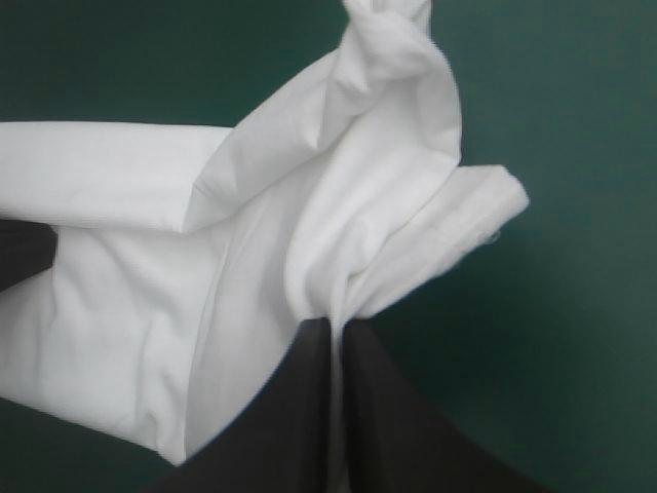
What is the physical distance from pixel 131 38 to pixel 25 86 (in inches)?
3.04

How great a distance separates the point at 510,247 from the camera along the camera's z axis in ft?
0.671

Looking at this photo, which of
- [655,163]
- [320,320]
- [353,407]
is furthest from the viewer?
[655,163]

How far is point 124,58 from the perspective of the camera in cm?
27.1

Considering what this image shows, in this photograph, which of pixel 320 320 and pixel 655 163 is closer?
pixel 320 320

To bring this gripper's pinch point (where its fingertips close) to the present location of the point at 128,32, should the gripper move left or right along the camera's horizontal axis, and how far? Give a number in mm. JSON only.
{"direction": "left", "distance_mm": 107}

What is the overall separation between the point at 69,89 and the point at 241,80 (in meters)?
0.108

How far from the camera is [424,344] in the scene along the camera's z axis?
0.214 m

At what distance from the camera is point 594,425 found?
0.633 ft

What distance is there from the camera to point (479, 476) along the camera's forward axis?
2.44 inches

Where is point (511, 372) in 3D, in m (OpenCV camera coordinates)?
(0.073, 0.060, 0.203)

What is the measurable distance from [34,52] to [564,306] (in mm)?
306

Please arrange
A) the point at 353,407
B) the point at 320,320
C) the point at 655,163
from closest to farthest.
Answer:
the point at 353,407
the point at 320,320
the point at 655,163

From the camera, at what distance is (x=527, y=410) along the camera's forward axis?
201 mm

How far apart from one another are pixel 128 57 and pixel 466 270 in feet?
0.670

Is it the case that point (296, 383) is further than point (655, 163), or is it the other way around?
point (655, 163)

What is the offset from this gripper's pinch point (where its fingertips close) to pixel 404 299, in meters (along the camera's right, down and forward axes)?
(0.032, 0.001, 0.096)

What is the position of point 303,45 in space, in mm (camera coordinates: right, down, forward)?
(-11, -82, 236)

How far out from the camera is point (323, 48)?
0.232 metres

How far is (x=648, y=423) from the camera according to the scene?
7.37 inches

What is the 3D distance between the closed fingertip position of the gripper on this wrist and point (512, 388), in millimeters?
114

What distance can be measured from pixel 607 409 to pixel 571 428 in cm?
1.5

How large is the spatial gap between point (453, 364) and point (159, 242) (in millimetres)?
136

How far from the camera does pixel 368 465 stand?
0.064 m

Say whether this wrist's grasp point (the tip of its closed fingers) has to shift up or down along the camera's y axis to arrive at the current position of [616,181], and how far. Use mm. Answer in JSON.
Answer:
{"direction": "up", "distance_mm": 48}

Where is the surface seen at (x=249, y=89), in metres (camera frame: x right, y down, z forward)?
(-0.037, -0.064, 0.245)
